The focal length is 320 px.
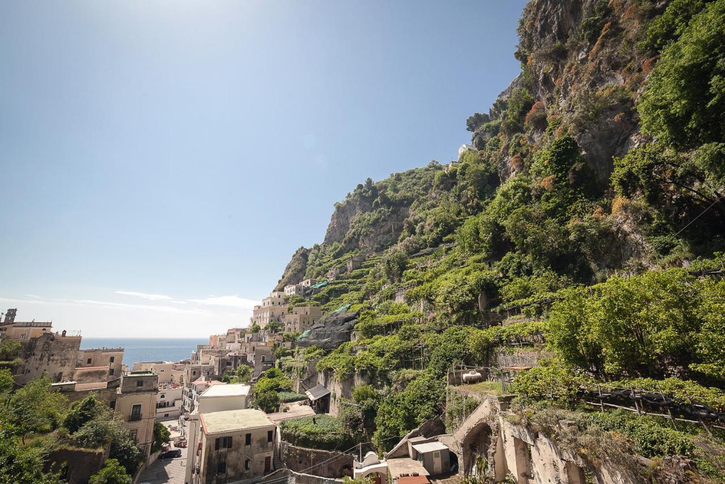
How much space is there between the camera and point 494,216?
111 feet

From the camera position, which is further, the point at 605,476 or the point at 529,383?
the point at 529,383

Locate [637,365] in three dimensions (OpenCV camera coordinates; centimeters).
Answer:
(1082, 487, 1239)

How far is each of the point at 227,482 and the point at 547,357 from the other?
76.3 ft

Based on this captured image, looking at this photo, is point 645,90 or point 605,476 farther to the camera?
point 645,90

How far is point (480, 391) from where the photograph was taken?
1742 centimetres

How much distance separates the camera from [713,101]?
45.8 ft

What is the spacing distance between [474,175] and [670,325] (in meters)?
47.5

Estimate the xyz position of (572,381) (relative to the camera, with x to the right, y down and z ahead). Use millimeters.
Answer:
(8431, 5610, 12656)

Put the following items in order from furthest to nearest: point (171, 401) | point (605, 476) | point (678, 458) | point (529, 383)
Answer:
point (171, 401)
point (529, 383)
point (605, 476)
point (678, 458)

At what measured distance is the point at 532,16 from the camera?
133ft

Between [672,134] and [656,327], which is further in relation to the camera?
[672,134]

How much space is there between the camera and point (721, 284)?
10.6m

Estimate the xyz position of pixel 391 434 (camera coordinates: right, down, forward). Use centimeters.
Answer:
(205, 1350, 2211)

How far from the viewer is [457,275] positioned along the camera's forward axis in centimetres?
3288

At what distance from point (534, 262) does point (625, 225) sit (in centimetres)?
676

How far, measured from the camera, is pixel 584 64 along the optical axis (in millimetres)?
31062

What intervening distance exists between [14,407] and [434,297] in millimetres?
36792

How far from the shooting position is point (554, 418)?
11359mm

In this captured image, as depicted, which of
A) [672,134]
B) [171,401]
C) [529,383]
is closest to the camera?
[529,383]

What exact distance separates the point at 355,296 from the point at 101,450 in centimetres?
4318

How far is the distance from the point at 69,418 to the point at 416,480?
1161 inches

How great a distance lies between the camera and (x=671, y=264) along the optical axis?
18.0 metres
